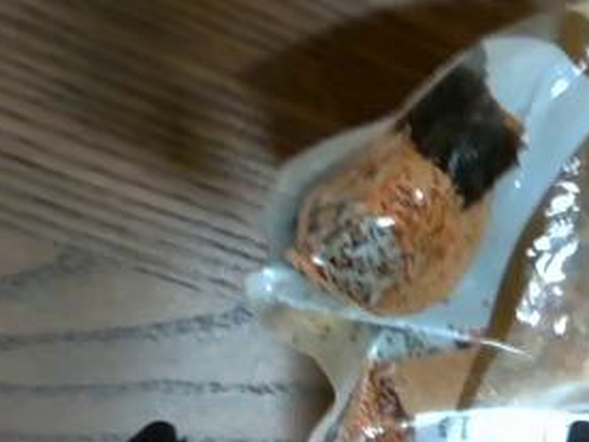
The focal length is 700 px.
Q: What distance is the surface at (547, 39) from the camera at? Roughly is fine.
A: 8 cm
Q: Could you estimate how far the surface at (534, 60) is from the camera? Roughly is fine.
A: 9 cm
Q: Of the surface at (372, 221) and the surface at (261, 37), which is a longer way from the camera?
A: The surface at (261, 37)
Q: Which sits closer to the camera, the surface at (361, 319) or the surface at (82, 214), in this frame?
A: The surface at (361, 319)
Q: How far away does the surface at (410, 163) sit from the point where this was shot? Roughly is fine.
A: 9 cm
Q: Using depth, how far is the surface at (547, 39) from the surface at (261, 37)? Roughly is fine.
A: 5 cm
